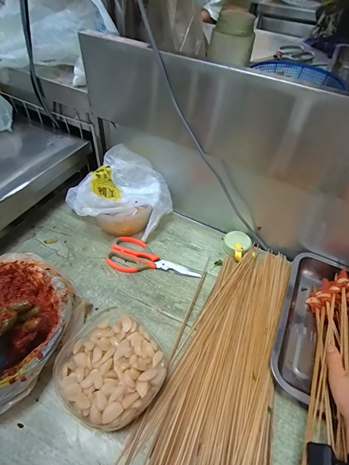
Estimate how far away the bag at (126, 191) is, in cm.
59.2
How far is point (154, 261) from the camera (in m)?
0.564
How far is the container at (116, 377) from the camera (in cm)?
39.7
